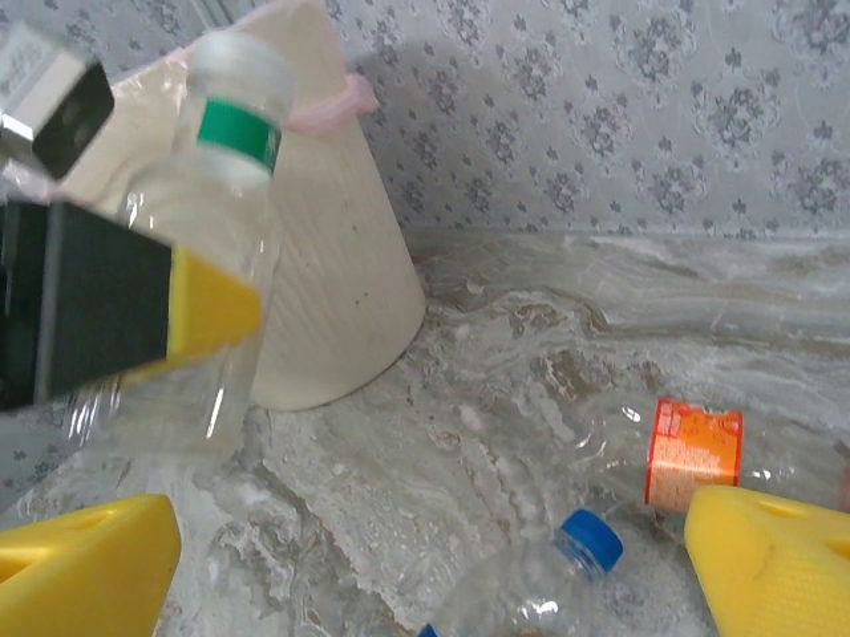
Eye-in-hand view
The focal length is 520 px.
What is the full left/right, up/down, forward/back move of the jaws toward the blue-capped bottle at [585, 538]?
8 centimetres to the right, 13 centimetres down and 11 centimetres forward

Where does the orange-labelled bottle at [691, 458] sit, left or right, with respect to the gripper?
right

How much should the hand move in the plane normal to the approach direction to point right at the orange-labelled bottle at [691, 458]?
13 centimetres to the right and 10 centimetres down

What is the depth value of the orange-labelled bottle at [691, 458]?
around 26 centimetres

